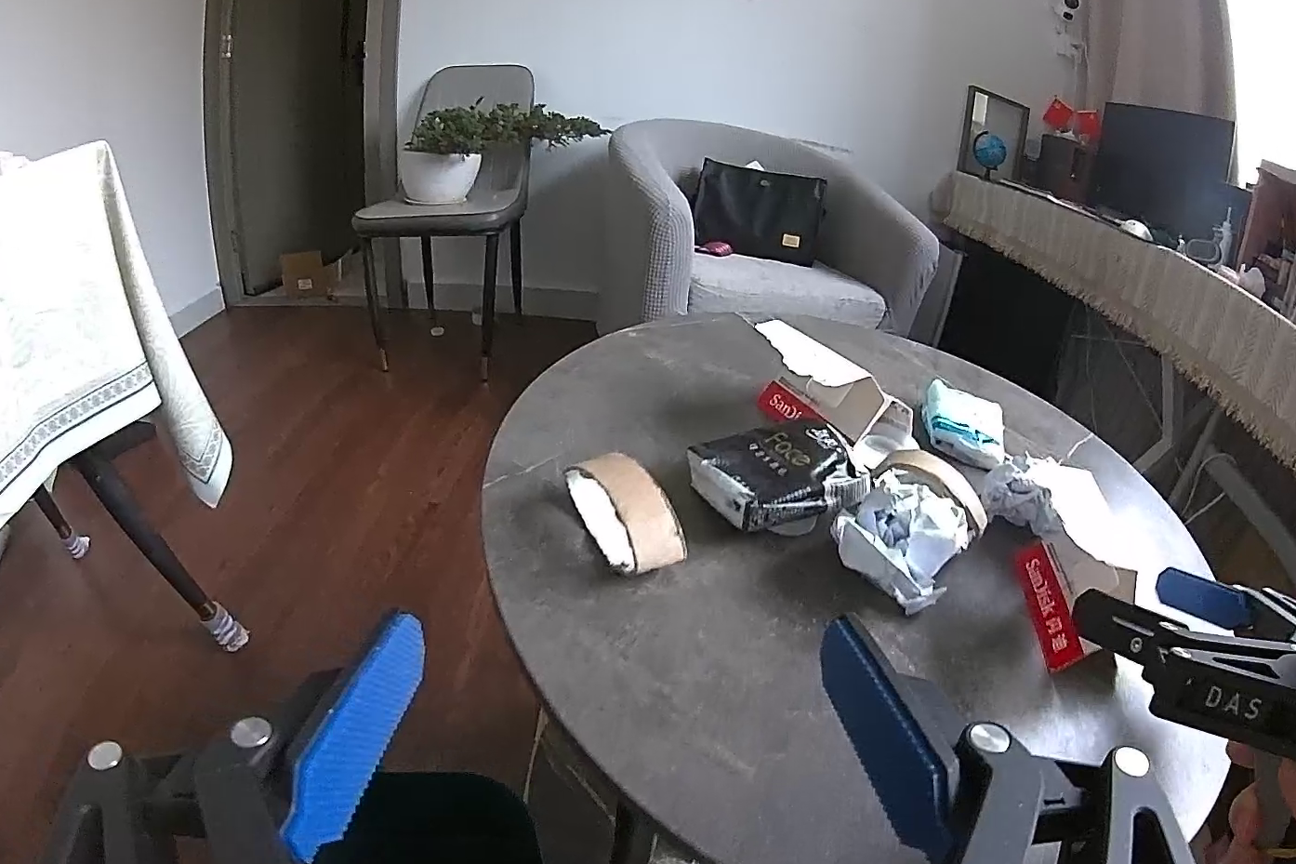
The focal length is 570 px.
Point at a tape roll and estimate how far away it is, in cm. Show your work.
Position in the image: (628, 511)
Edge pixels: (589, 532), (665, 494)
Size in pixels = √((665 - 589)² + (532 - 494)²) = 85 px
True size ≈ 3.3 cm
Depth = focal length · true size / size in pixels = 570 · 3.3 / 85 = 22.1 cm
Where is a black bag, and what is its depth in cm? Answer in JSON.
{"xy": [759, 209], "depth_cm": 125.8}
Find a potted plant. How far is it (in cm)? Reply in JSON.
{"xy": [447, 163], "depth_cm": 123.4}
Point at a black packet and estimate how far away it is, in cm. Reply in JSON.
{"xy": [763, 474], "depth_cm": 23.8}
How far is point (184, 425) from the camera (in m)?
0.488
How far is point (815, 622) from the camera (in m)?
0.203
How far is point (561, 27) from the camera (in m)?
1.287
